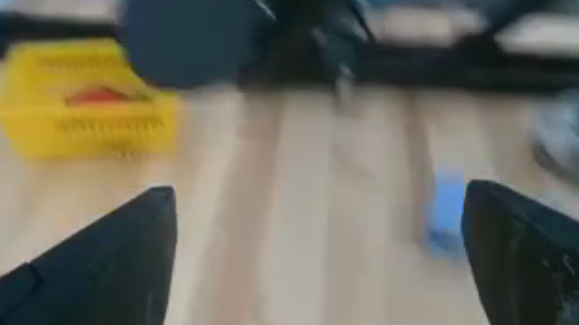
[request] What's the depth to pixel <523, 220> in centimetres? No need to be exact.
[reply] Roughly 9 centimeters
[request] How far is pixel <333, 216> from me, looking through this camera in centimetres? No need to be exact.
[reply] Roughly 47 centimeters
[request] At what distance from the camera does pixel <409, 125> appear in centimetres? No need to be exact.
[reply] Roughly 57 centimeters
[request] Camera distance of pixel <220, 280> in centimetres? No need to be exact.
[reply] Roughly 42 centimeters
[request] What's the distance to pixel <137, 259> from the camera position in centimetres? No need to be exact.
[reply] Roughly 8 centimeters
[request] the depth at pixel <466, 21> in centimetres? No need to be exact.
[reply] Roughly 74 centimeters
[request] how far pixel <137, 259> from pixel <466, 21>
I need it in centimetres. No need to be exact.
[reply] Roughly 72 centimeters
